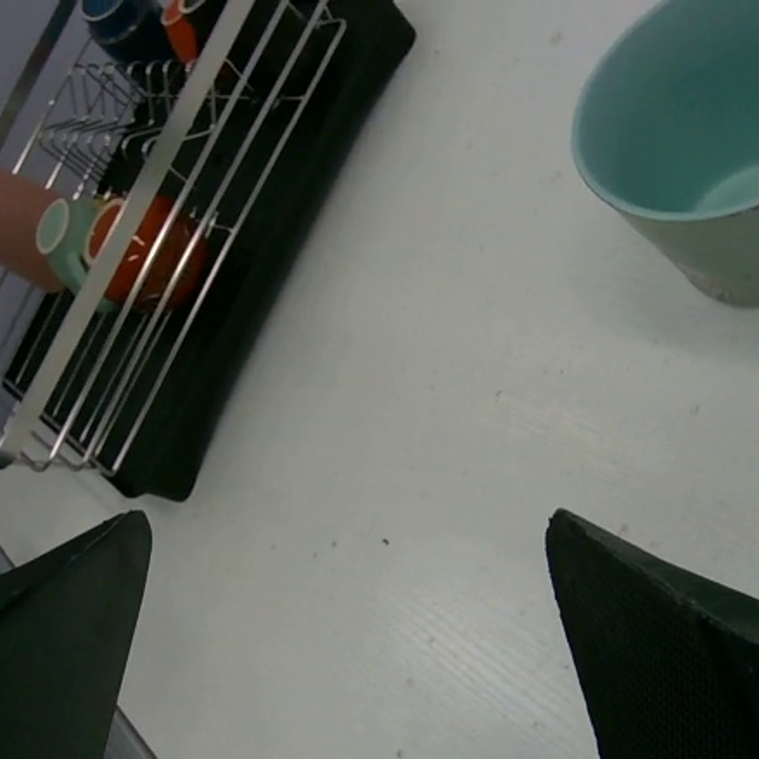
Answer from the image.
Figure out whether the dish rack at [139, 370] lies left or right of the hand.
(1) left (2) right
1

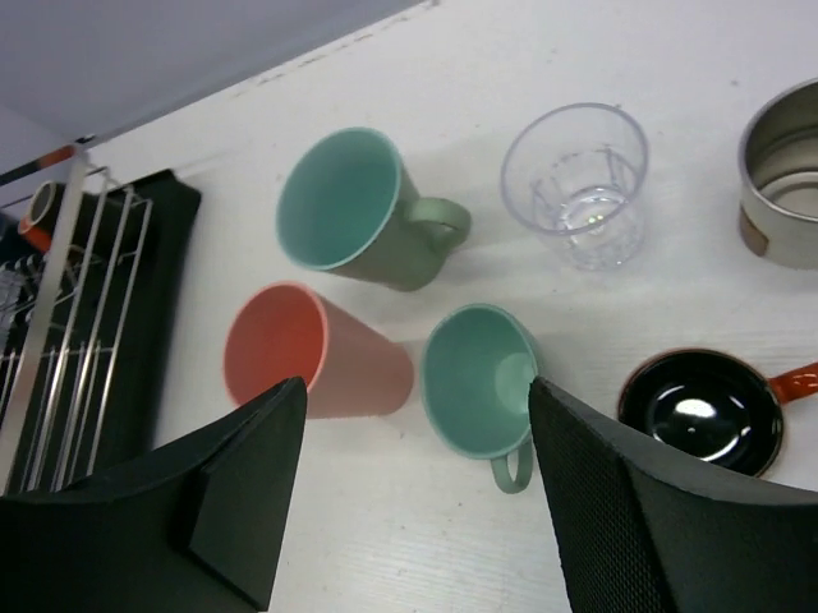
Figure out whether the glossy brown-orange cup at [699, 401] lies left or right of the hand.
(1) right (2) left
1

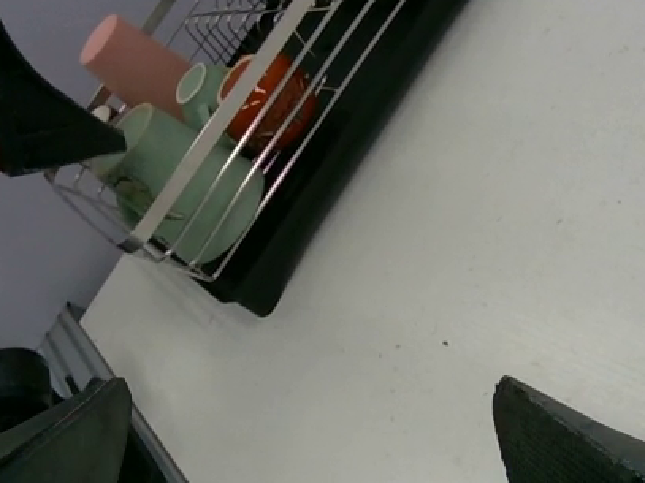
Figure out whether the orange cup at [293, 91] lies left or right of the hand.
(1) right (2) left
2

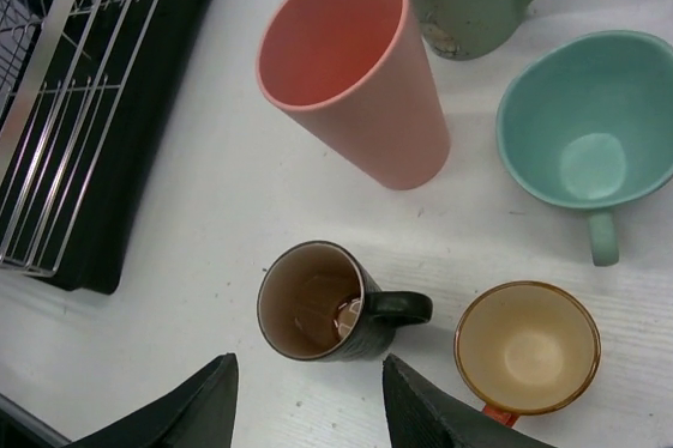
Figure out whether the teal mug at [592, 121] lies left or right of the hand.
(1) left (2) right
2

